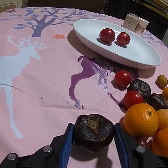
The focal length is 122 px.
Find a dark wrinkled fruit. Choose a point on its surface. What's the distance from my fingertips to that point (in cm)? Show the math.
Where the fingertips would meet: pixel (93, 128), depth ~ 13.1 cm
Dark wrinkled fruit: pixel (93, 132), depth ~ 10.6 cm
Forward = object depth - fingertip depth = 10.6 - 13.1 = -2.5 cm
Right of the fingertips ~ 0.0 cm
Down from the fingertips ~ -0.2 cm
Total distance = sqrt(forward**2 + right**2 + down**2) = sqrt((-2.5)**2 + 0.0**2 + (-0.2)**2) = 2.5 cm
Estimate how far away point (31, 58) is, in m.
0.191
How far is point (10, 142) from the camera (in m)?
0.094
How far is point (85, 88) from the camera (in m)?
0.182
